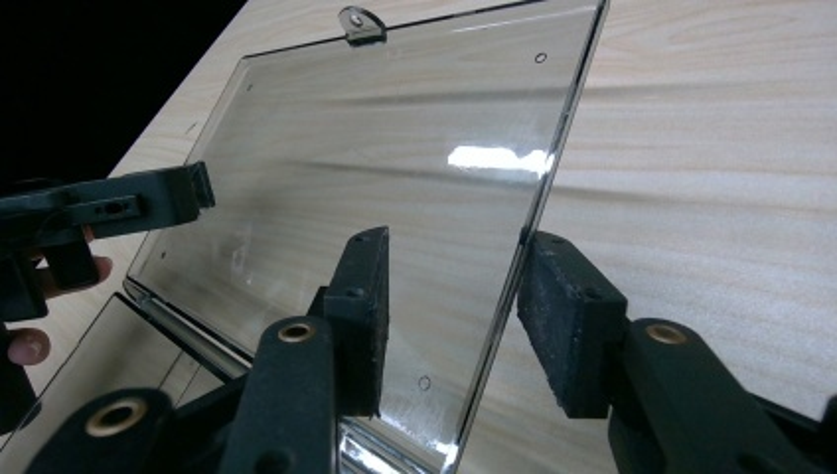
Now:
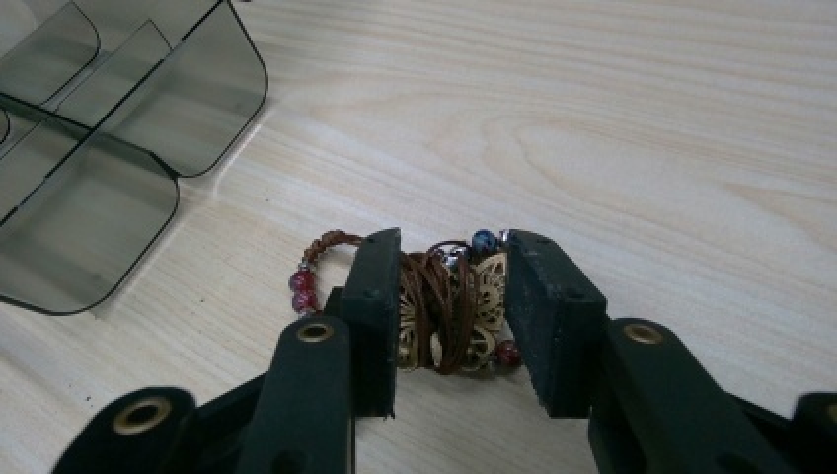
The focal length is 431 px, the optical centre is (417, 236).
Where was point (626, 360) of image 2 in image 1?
on the gripper
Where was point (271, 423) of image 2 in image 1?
on the gripper
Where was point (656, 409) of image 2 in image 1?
on the gripper
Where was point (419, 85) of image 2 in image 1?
out of view
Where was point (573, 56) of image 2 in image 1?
out of view
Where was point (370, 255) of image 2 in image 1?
on the gripper
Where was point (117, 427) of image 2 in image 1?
on the gripper
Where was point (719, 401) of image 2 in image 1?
on the gripper
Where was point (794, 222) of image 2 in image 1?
out of view
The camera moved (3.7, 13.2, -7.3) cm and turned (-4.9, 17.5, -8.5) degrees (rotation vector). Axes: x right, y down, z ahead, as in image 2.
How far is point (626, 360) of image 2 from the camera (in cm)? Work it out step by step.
Match in image 1: it moves with the camera, so can't triangulate
Depth by eye ≈ 6.1 cm
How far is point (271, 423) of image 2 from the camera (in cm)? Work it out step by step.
Match in image 1: it moves with the camera, so can't triangulate
Depth by eye ≈ 5.0 cm
